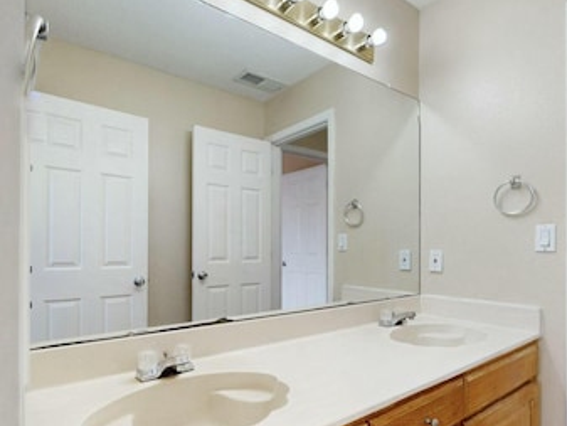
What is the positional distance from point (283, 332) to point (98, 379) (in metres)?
0.58

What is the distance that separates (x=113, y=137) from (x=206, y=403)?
0.80 m

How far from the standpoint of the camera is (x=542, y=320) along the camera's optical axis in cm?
136

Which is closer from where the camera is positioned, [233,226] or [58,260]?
[58,260]

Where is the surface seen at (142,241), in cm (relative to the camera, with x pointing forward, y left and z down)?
(131, 41, 10)

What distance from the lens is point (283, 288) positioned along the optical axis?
5.04 ft

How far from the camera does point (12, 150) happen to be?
40cm

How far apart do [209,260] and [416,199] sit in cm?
111

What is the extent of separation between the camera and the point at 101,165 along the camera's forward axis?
49.5 inches

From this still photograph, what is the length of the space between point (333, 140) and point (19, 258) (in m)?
1.48

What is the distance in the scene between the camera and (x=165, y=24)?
1368 mm

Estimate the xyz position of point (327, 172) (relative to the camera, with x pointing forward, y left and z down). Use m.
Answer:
(1.73, -0.22, -0.17)

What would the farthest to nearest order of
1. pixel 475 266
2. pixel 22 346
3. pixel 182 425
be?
pixel 475 266
pixel 182 425
pixel 22 346

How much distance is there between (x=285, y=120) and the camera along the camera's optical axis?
1.59 m

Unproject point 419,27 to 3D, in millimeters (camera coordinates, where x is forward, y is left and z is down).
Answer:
(2037, -740, -966)

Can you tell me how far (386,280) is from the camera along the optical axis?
1840 millimetres

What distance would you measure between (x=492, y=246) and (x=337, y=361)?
0.91 m

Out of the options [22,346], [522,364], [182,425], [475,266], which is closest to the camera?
[22,346]

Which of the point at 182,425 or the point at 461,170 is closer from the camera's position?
the point at 182,425

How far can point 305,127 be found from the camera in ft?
5.43

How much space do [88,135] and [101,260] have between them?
0.35m

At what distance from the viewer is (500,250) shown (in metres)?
1.54

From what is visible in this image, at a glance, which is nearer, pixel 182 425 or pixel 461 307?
pixel 182 425
